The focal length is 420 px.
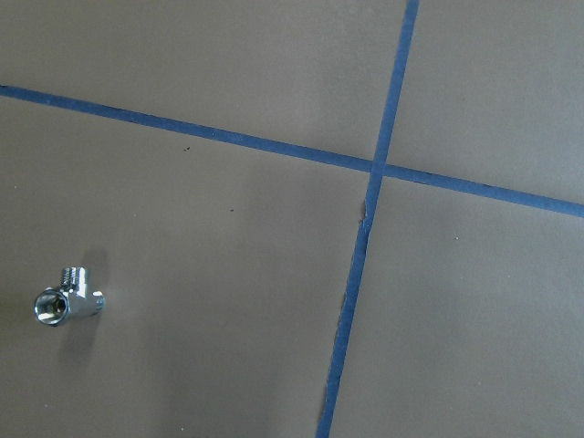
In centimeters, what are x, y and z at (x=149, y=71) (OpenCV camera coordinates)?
(-12.5, -12.7, 36.6)

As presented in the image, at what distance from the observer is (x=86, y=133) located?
36.1 centimetres

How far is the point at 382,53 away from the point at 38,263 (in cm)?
33.9

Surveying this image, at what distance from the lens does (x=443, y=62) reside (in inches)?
14.13

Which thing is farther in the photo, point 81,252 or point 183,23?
point 183,23

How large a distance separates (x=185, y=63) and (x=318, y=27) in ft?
0.390

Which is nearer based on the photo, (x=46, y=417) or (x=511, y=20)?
(x=46, y=417)

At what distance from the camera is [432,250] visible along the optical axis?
13.39 inches

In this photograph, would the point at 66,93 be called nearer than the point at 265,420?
No

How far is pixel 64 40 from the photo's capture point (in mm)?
372

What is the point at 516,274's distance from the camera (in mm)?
336

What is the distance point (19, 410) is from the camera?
33.4cm

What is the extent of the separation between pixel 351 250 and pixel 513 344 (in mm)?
145

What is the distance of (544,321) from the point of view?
331 mm

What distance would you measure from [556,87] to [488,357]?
9.07 inches

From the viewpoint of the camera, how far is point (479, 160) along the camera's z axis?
34.8 cm

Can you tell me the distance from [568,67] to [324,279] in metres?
0.273

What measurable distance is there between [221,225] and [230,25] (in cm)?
17.7

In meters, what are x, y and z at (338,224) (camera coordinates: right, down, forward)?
(0.037, 0.006, 0.345)

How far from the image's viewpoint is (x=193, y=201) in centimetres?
35.1

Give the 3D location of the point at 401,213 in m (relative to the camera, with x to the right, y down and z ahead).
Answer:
(0.088, -0.004, 0.345)
